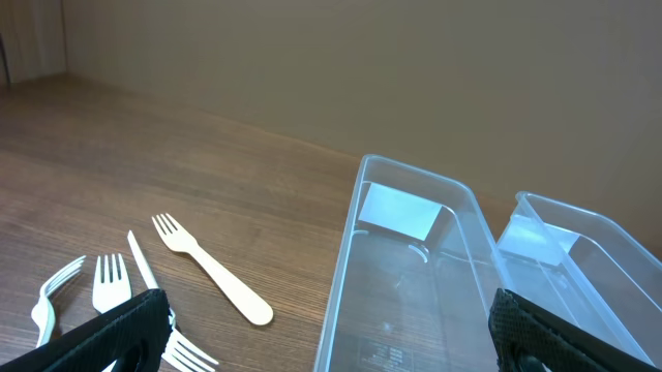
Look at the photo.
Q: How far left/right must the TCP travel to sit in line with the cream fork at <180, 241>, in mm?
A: left by 149
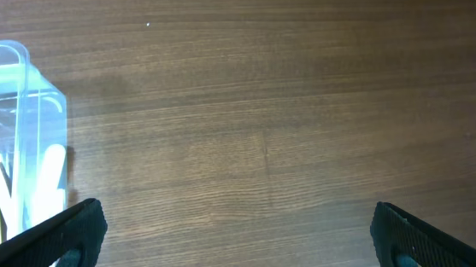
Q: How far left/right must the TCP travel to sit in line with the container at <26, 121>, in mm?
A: left by 190
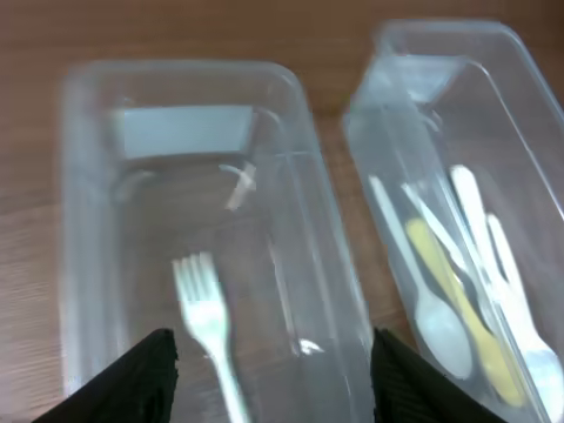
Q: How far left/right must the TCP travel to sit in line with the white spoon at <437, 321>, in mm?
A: right by 127
